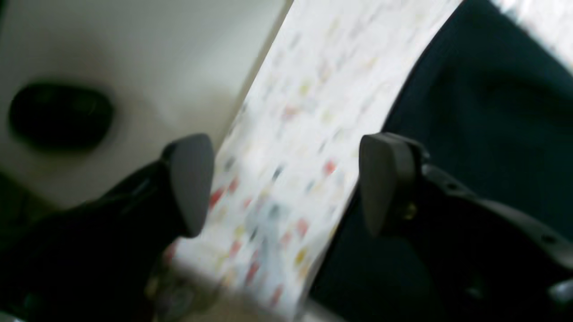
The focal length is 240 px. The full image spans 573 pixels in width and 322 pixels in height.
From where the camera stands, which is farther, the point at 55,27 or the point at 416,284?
the point at 55,27

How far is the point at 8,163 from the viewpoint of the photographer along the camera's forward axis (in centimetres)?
25.1

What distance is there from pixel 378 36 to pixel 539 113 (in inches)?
6.92

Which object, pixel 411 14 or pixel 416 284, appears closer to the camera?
pixel 416 284

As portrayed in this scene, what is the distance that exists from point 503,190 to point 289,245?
0.21m

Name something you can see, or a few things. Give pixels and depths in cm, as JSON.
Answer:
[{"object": "t-shirt", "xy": [483, 112], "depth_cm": 23.9}]

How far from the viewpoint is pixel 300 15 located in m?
0.27

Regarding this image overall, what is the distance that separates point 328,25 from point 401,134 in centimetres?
14.5

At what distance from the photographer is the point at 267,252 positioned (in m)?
0.22

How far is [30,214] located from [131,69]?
0.18 m

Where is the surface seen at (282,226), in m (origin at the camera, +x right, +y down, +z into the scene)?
(-0.008, 0.059, 0.227)

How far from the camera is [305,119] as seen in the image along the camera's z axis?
24.8cm

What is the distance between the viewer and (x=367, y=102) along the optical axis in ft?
0.82

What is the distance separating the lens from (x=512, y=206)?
22.1 cm

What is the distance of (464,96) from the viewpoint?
0.798 feet

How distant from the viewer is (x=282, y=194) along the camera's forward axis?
0.23 metres

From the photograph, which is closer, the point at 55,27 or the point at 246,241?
the point at 246,241

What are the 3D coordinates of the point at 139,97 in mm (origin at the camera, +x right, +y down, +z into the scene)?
(-164, -72, 263)
